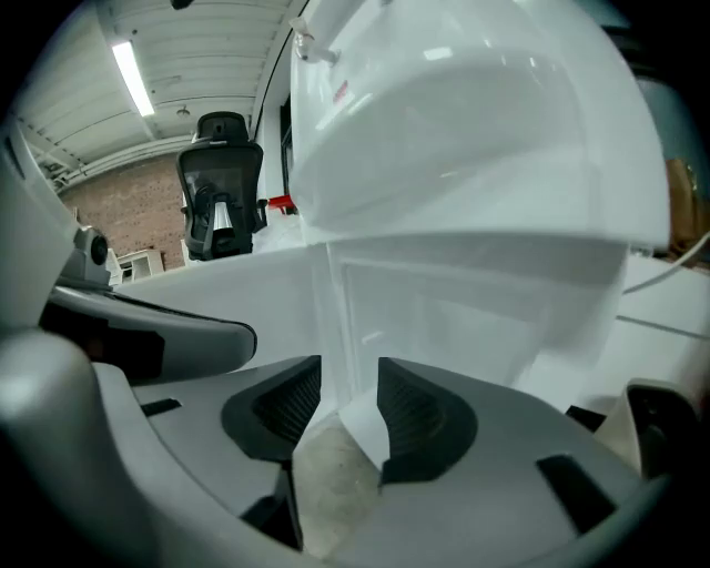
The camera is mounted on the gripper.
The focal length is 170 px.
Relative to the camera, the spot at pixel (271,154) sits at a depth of 1.837 metres.
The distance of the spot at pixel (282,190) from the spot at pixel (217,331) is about 2.485 metres.
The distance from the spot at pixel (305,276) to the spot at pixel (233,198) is 0.960 metres.
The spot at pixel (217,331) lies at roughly 0.067 metres from the camera.
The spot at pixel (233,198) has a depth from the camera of 0.793 metres.
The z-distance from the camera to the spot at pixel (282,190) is 2.018 metres.
